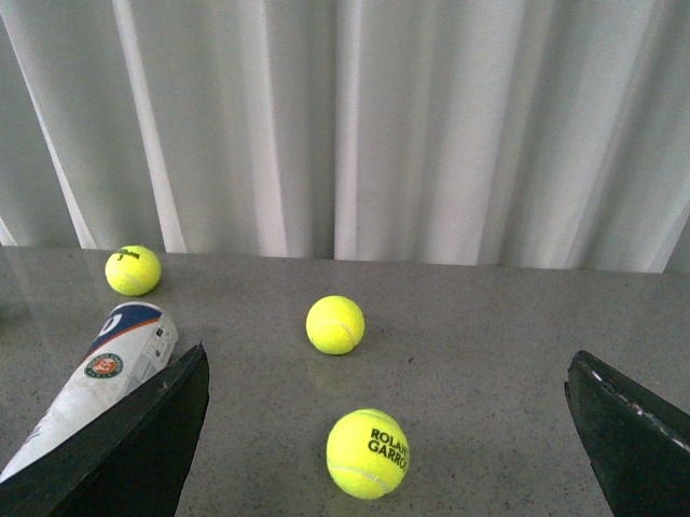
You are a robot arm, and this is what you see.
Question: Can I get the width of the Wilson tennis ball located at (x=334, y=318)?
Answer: Width-wise, the Wilson tennis ball located at (x=334, y=318) comes in at 6.6 centimeters.

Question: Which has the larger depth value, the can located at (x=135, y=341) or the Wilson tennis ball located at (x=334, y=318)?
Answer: As for the can located at (x=135, y=341) and the Wilson tennis ball located at (x=334, y=318), the farther away is the Wilson tennis ball.

